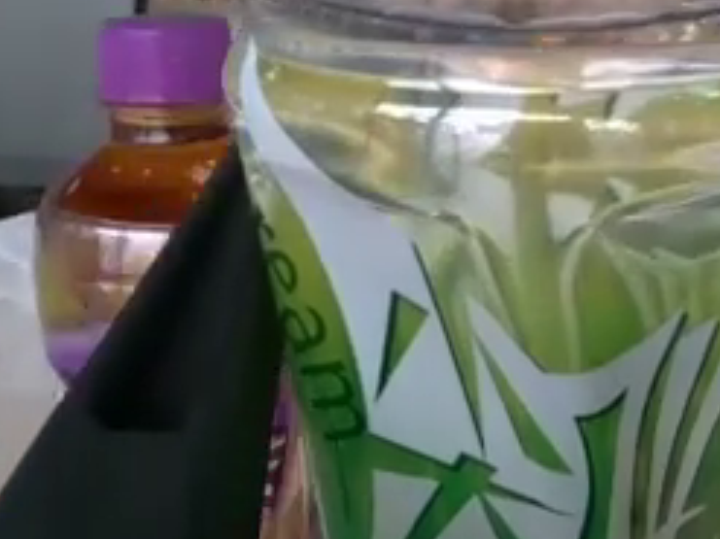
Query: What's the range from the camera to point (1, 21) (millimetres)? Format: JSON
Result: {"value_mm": 511}
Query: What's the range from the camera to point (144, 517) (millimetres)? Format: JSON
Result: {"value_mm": 75}
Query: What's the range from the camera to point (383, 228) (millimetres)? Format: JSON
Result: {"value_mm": 89}
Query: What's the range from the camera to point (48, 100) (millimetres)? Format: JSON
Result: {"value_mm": 511}
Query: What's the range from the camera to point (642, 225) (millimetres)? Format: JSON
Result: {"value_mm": 84}
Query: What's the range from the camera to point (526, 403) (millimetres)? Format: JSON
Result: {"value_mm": 92}
